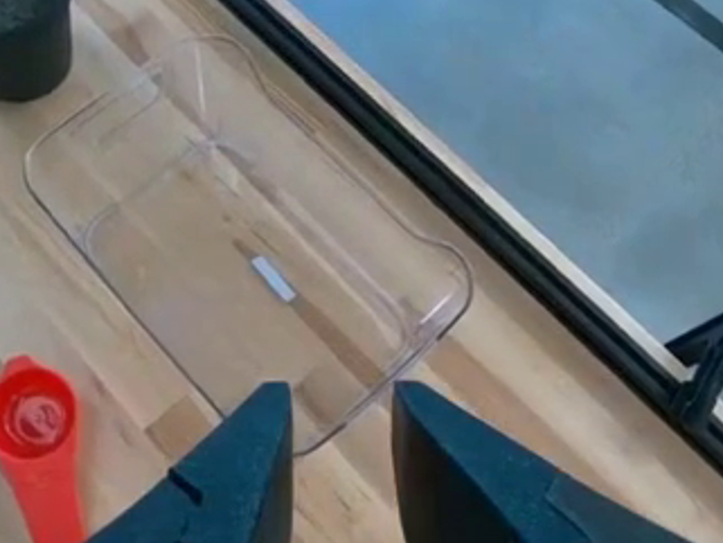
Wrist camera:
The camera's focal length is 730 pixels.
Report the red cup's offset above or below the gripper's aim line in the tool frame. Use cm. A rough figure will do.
Down: 20 cm
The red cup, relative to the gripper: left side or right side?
Left
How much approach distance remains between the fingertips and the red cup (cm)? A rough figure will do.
32 cm
